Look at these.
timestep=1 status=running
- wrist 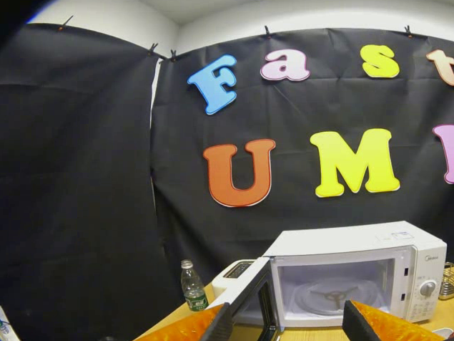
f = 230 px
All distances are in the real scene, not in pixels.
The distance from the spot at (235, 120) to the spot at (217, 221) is 49.2cm.
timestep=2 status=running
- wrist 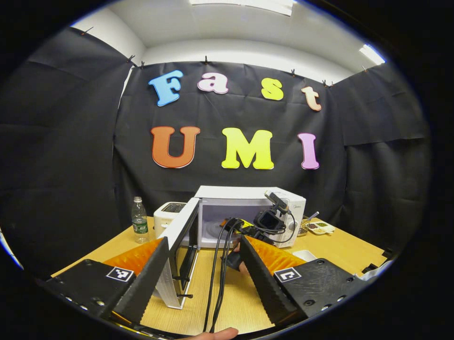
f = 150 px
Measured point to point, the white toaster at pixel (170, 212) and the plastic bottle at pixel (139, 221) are 12.8cm apart.
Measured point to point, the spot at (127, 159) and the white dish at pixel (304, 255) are 104.5cm apart.
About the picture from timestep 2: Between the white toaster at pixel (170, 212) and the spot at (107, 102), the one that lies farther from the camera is the spot at (107, 102).
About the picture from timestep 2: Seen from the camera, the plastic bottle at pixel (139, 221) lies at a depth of 45.9cm.
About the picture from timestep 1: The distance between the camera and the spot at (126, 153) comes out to 92.5cm.
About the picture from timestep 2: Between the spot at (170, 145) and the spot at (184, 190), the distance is 32.6cm.
